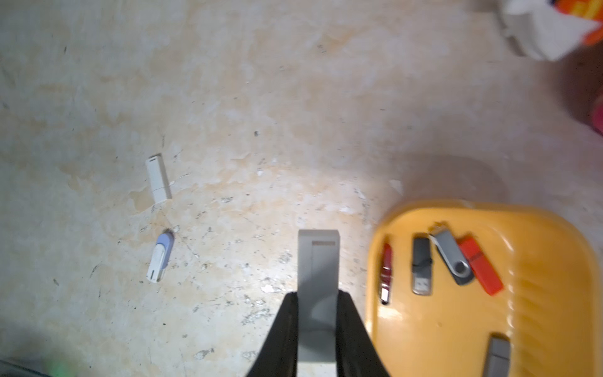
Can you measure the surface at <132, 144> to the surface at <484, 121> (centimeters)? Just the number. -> 43.0
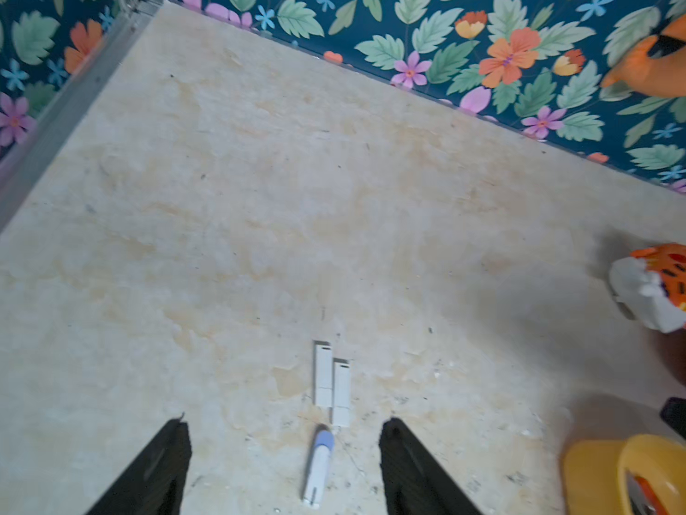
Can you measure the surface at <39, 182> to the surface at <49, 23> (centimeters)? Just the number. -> 20.5
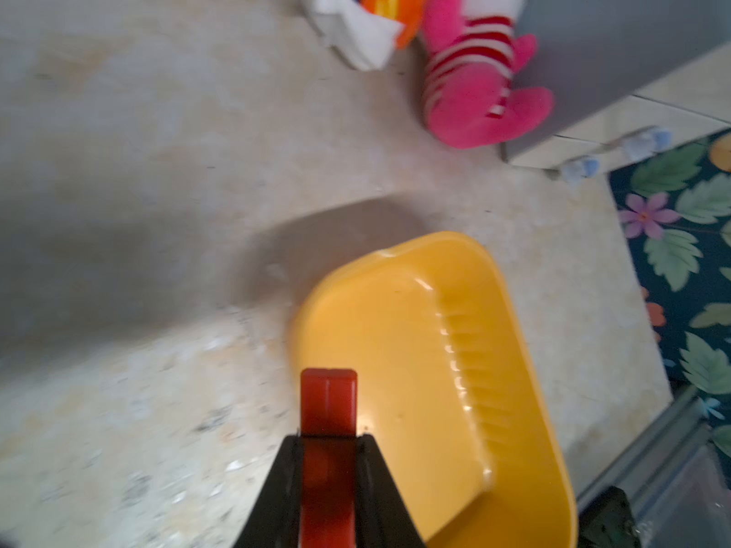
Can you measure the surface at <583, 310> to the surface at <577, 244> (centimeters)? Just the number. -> 7.3
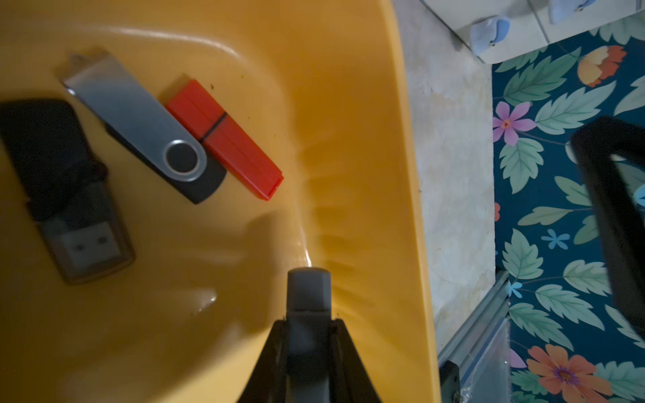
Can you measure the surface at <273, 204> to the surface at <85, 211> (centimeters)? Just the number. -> 7.0
